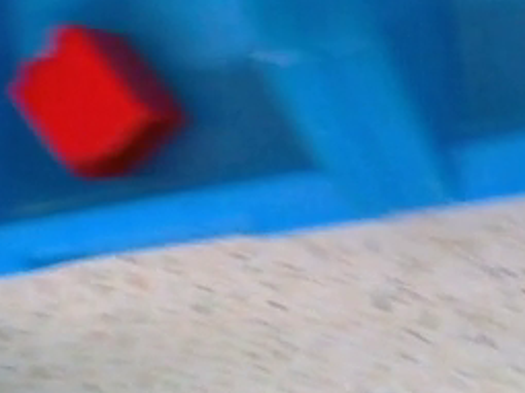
Width-wise, the red lego at (95, 103) comes in at 4.8 centimeters.
